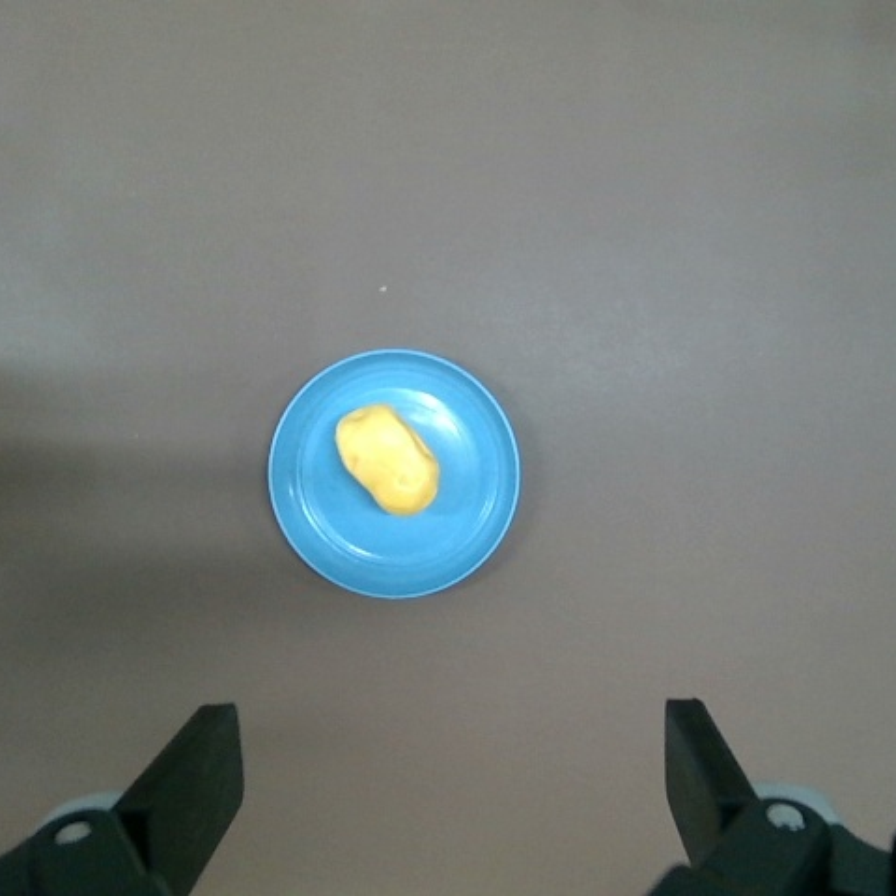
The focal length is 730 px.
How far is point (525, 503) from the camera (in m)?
0.595
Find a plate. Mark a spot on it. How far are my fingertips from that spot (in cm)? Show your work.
Where the fingertips would meet: pixel (453, 714), depth ~ 16.4 cm
Plate: pixel (374, 551), depth ~ 58.3 cm
Ahead = object depth - fingertip depth = 58.3 - 16.4 = 41.9 cm
Right of the fingertips ~ -9.2 cm
Down from the fingertips ~ 2.1 cm
Distance = sqrt(ahead**2 + right**2 + down**2) = sqrt(41.9**2 + (-9.2)**2 + 2.1**2) = 42.9 cm
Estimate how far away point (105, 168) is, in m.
0.561
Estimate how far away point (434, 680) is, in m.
0.604
